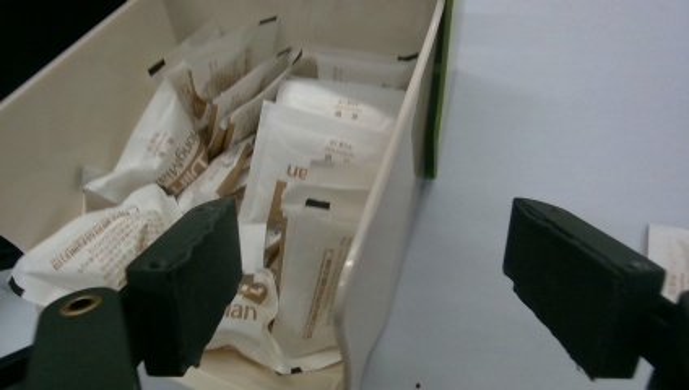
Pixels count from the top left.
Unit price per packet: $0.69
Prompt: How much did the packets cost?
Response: Can't tell from the photo.

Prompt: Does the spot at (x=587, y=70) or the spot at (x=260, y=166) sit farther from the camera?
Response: The spot at (x=587, y=70) is deeper.

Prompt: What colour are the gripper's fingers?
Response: The gripper's fingers are black.

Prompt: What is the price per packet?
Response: The price per packet is $0.69.

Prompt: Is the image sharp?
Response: No, it's a bit soft and grainy.

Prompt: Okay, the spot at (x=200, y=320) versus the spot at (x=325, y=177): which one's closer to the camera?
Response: The spot at (x=200, y=320) is in front.

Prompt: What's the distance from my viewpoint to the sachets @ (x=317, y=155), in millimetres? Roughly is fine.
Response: The sachets @ (x=317, y=155) sits about 142 millimeters away.

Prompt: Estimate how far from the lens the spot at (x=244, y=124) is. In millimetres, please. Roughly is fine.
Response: The camera is 170 millimeters from the spot at (x=244, y=124).

